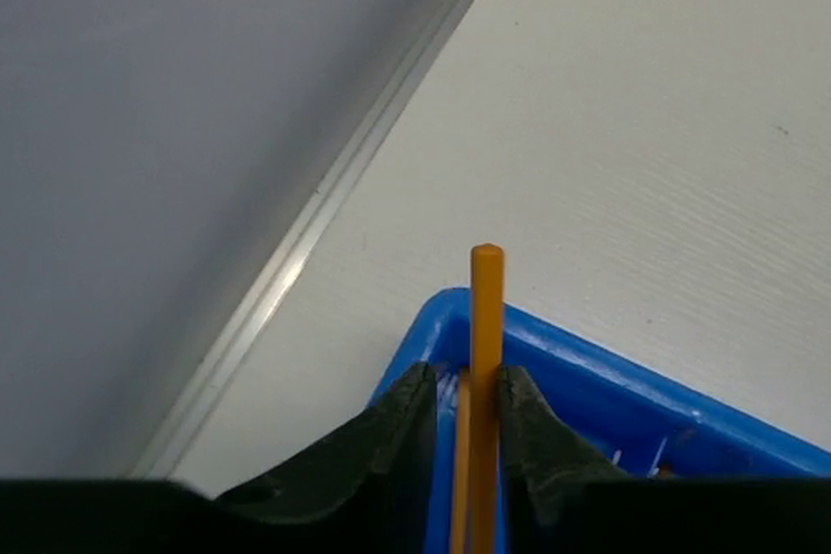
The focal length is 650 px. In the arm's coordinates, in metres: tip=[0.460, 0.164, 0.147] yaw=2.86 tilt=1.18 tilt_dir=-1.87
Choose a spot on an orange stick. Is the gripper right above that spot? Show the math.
Orange stick: at (489, 258)
Going straight down, the gripper lands at: (465, 378)
Gap right in the picture ≈ 0.004 m
Gap up in the picture ≈ 0.016 m
Picture right, in the arm's axes = (cos(yaw), sin(yaw)) = (cos(2.86), sin(2.86)) = (-0.961, 0.278)
Picture up, in the arm's axes = (-sin(yaw), cos(yaw)) = (-0.278, -0.961)
Move = gap right · picture right + gap up · picture up = 0.004 · (-0.961, 0.278) + 0.016 · (-0.278, -0.961) = (-0.008, -0.014) m
Target = tip + move = (0.460, 0.164) + (-0.008, -0.014) = (0.452, 0.150) m
Length of the move = √((-0.008)² + (-0.014)²) = 0.016 m
Lined up (within 0.02 m)? 0.016 < 0.02, so yes
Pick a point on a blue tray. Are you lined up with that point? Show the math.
Blue tray: at (639, 415)
Going straight down, the gripper lands at: (465, 378)
Gap right in the picture ≈ 0.058 m
Gap up in the picture ≈ 0.001 m
Picture right, in the arm's axes = (cos(yaw), sin(yaw)) = (cos(2.86), sin(2.86)) = (-0.961, 0.278)
Picture up, in the arm's axes = (-sin(yaw), cos(yaw)) = (-0.278, -0.961)
Move = gap right · picture right + gap up · picture up = 0.058 · (-0.961, 0.278) + 0.001 · (-0.278, -0.961) = (-0.056, 0.015) m
Target = tip + move = (0.460, 0.164) + (-0.056, 0.015) = (0.404, 0.179) m
Length of the move = √((-0.056)² + 0.015²) = 0.058 m
Lined up (within 0.02 m)? 0.058 ≥ 0.02, so no
